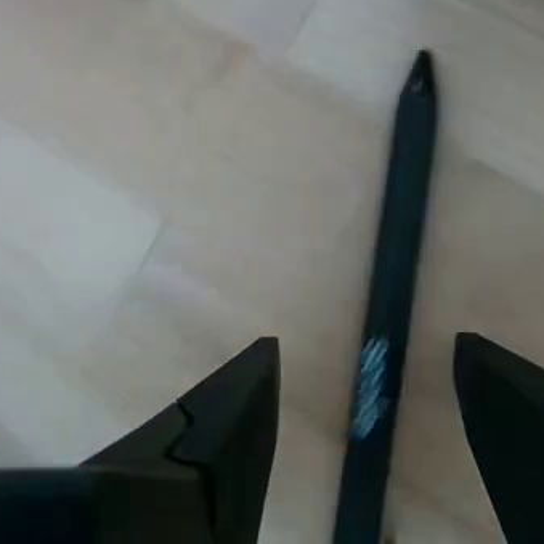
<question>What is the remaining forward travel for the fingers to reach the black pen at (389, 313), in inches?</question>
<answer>Approx. 0.4 in.</answer>
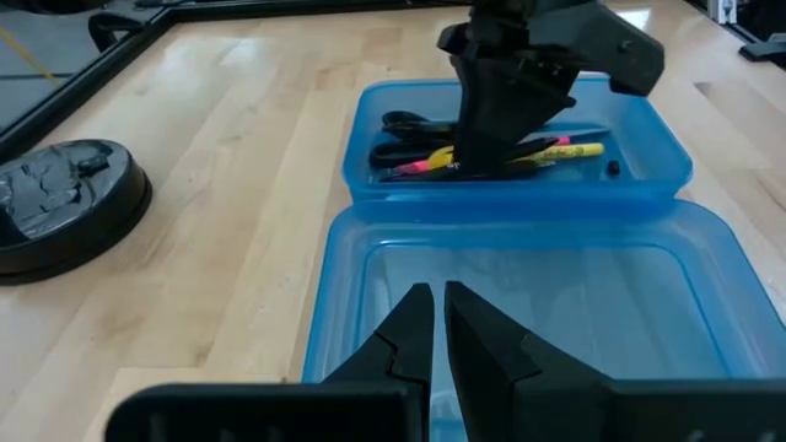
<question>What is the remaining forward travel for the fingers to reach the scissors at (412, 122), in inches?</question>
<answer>Approx. 9.2 in.</answer>
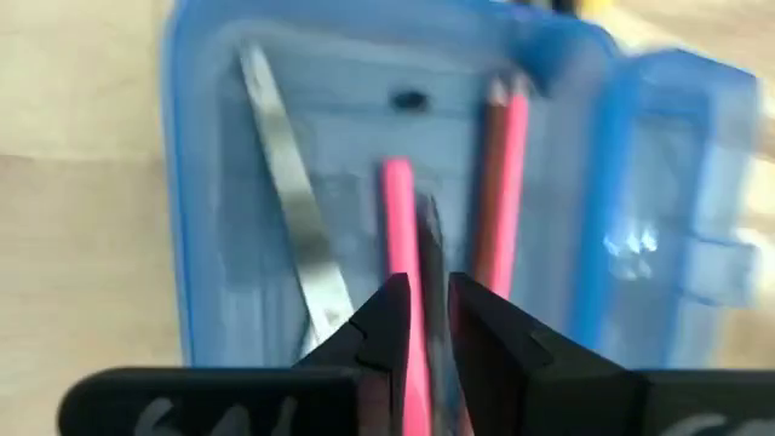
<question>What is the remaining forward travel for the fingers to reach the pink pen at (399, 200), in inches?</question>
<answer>Approx. 1.3 in.</answer>
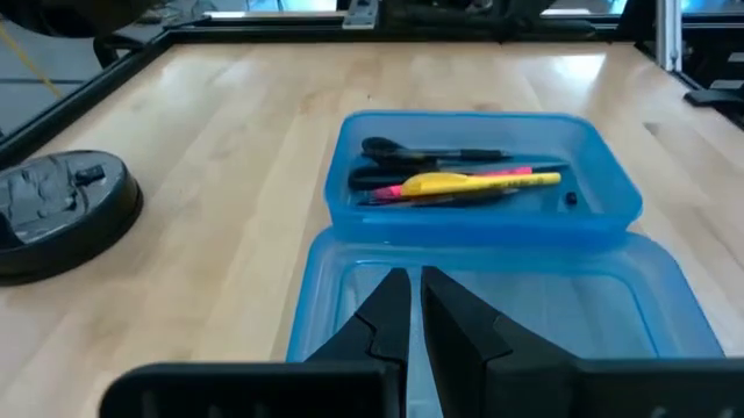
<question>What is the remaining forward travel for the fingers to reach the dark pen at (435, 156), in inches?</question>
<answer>Approx. 9.8 in.</answer>
